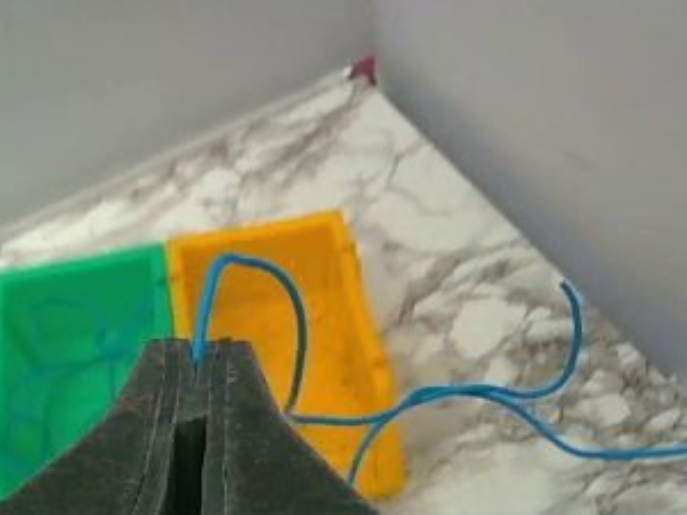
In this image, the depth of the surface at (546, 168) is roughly 67 cm.
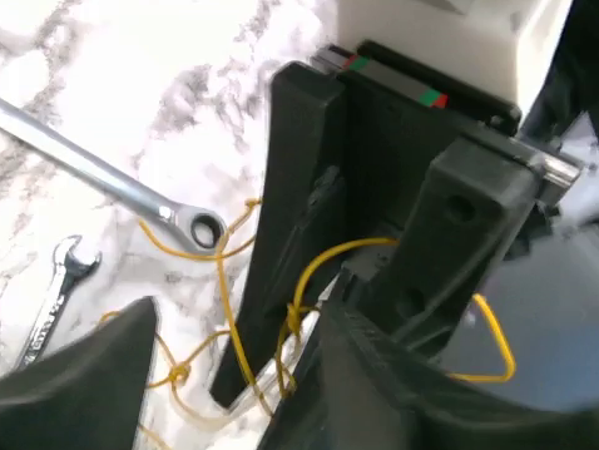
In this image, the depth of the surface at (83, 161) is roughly 33 cm.
